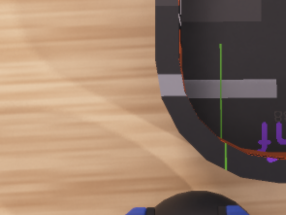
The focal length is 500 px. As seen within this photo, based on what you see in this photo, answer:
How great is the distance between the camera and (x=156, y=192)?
180 mm

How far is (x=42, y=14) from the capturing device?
0.607ft

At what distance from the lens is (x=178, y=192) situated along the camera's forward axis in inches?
7.06

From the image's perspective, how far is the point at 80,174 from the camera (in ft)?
0.60

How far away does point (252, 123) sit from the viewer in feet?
0.57

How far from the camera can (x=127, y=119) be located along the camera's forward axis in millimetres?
181
